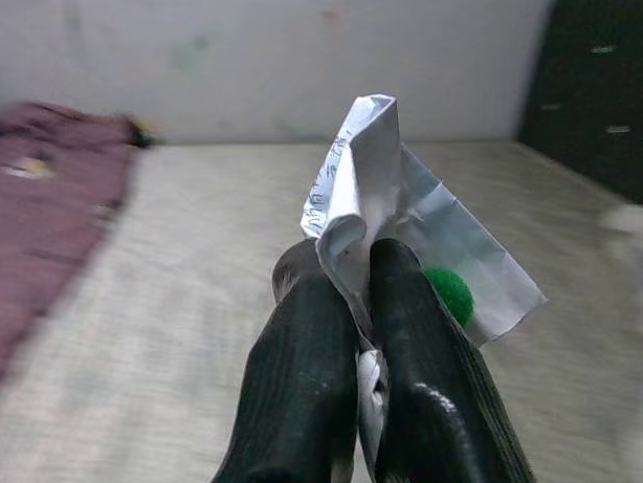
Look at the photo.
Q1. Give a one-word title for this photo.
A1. Grasp

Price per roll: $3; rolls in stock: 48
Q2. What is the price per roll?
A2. The price per roll is $3.

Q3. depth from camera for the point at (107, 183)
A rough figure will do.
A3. about 101cm

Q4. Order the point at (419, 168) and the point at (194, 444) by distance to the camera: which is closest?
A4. the point at (419, 168)

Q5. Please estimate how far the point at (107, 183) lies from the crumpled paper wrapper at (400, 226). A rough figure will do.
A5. about 105cm

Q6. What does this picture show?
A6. A black two-fingered gripper is holding a creased piece of white paper above a pale floor.

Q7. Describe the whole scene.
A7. Two black gripper fingers pinch a folded sheet of white paper, with a fuzzy green ball visible just behind it. The blurry background has a pale floor, a dull purple cloth on the left and a dark cabinet-like object at the upper right. A whitish wall with a few faint smudges runs across the back.

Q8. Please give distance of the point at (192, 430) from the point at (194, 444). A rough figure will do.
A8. about 2cm

